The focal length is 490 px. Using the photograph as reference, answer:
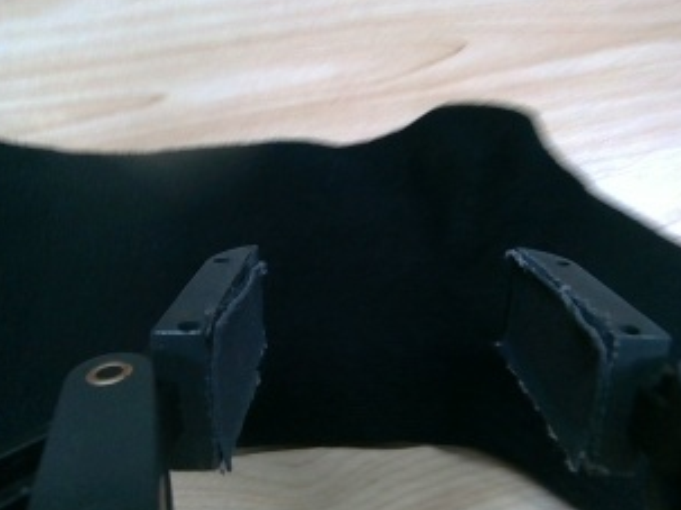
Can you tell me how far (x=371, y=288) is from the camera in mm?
123

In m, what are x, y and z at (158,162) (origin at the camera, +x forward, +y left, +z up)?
(0.138, 0.051, 0.026)

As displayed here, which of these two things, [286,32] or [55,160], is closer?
[55,160]

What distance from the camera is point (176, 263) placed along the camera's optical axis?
0.414 ft

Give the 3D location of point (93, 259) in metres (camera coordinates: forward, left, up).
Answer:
(0.124, 0.063, -0.001)

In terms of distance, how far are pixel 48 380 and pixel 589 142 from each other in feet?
0.518

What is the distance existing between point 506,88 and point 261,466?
5.10 inches

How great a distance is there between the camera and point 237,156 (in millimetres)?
138

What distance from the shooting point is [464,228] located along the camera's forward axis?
5.14 inches

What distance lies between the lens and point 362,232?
5.07 inches

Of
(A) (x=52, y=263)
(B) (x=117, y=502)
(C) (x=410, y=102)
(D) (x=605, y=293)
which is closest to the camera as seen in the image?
(B) (x=117, y=502)

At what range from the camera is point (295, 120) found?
14.8 cm

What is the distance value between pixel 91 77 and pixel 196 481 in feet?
0.417

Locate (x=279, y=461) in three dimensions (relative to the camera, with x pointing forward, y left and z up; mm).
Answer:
(109, 14, -46)

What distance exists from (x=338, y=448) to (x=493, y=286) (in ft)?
0.180

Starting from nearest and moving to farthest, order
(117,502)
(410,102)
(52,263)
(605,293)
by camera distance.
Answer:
1. (117,502)
2. (605,293)
3. (52,263)
4. (410,102)

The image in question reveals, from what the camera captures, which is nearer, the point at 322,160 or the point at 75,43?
the point at 322,160

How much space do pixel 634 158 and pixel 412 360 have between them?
0.299 ft

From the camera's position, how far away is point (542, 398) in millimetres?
84

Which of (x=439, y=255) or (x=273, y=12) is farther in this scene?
(x=273, y=12)

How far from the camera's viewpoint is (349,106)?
0.493 ft

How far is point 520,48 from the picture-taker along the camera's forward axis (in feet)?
0.527

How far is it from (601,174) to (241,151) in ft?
0.339
